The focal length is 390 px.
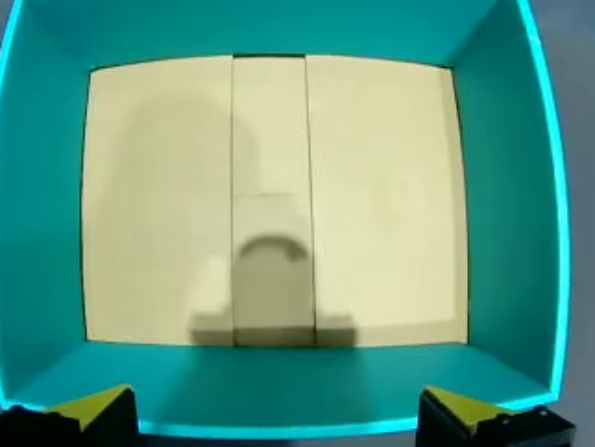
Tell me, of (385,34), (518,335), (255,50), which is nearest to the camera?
(518,335)

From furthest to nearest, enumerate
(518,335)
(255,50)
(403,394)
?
(255,50), (518,335), (403,394)

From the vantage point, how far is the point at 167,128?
33.1cm

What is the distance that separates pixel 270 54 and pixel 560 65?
1.118 feet

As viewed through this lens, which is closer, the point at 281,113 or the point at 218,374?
the point at 218,374

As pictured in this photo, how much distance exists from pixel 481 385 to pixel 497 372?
0.099ft

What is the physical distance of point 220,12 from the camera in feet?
0.894

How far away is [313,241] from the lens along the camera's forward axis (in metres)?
0.331

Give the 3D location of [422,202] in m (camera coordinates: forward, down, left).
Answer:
(0.338, -0.020, -0.111)

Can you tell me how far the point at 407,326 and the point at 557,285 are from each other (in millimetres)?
151

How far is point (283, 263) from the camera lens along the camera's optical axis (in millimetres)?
329

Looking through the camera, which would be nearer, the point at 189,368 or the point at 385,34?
the point at 189,368

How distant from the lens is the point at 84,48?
0.961ft

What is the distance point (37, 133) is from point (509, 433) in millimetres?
331

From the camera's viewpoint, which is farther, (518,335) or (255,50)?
(255,50)

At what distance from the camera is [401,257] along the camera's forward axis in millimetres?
334

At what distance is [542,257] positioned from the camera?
22.3 centimetres

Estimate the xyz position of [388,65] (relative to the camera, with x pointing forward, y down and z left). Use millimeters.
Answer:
(344, -151, -86)

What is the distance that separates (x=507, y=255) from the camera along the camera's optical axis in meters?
0.271

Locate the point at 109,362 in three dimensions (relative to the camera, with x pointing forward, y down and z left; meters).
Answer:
(0.267, 0.107, 0.147)

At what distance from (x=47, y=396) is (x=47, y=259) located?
0.115 metres

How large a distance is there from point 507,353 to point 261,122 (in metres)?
0.280

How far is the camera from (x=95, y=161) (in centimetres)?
32.8
